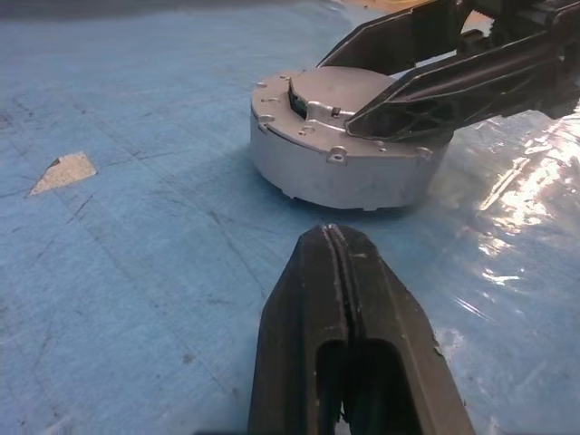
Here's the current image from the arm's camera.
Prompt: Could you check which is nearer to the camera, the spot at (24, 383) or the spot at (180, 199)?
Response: the spot at (24, 383)

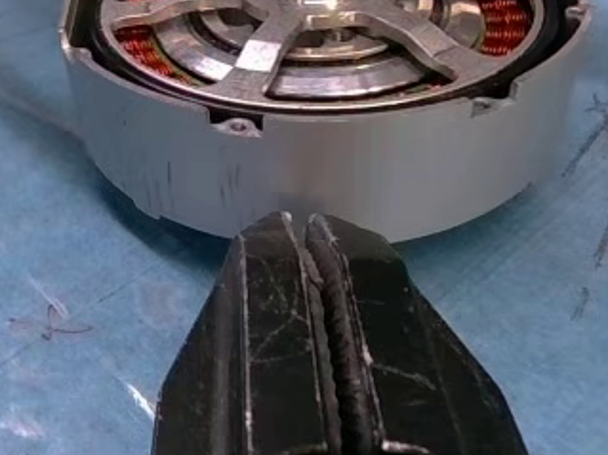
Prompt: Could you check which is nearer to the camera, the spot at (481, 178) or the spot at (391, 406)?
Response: the spot at (391, 406)

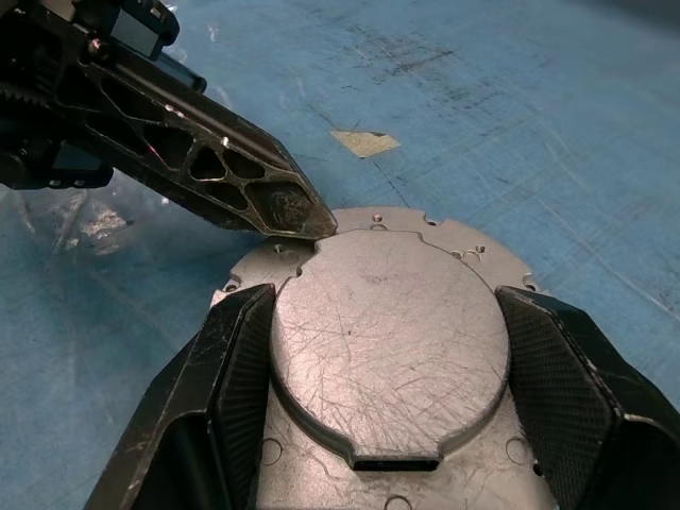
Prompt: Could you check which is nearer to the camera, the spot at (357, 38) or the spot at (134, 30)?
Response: the spot at (134, 30)

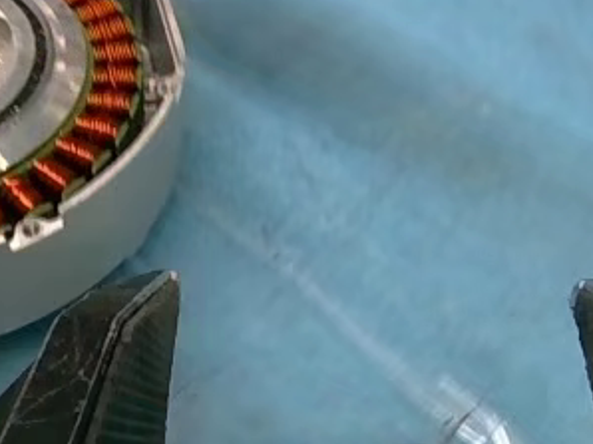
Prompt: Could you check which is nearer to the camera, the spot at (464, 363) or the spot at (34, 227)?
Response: the spot at (34, 227)

